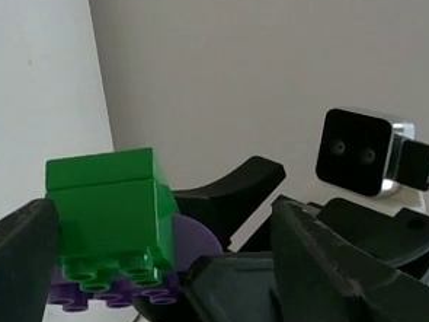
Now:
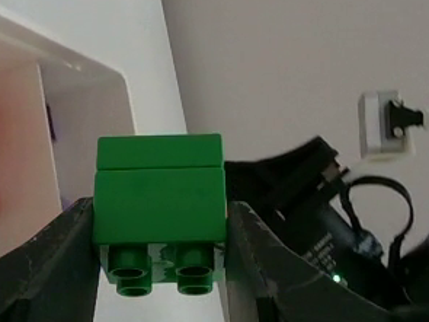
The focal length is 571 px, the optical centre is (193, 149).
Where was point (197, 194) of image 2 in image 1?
moved
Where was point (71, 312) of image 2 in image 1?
on the gripper
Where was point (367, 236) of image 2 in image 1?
moved
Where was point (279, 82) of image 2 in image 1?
out of view
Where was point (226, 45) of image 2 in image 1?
out of view
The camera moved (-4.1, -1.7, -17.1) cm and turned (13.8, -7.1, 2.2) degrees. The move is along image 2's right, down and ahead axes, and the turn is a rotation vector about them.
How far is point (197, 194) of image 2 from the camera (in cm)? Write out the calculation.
In image 1: it moved, so can't triangulate
Depth ≈ 13.7 cm
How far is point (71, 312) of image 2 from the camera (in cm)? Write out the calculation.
In image 1: it moves with the camera, so can't triangulate
Depth ≈ 10.8 cm
